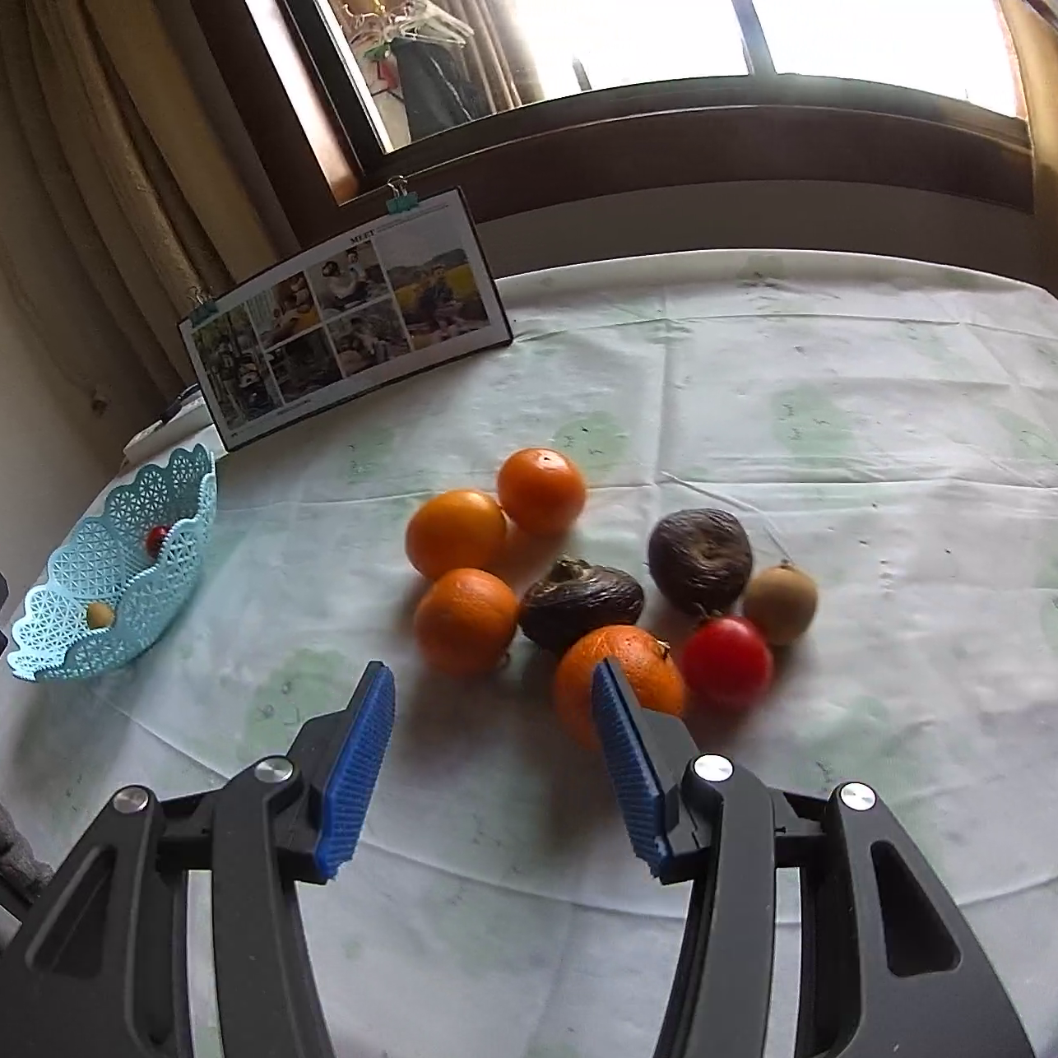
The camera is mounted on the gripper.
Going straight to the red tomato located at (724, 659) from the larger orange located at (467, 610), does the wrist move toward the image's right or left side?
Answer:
right
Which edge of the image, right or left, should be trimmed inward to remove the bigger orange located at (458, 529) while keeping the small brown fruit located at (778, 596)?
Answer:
left
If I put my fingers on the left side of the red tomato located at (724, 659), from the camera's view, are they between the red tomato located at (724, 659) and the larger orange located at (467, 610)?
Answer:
yes
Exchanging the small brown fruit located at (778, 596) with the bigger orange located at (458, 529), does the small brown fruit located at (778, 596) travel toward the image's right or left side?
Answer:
left
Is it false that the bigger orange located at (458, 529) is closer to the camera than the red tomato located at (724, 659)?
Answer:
yes
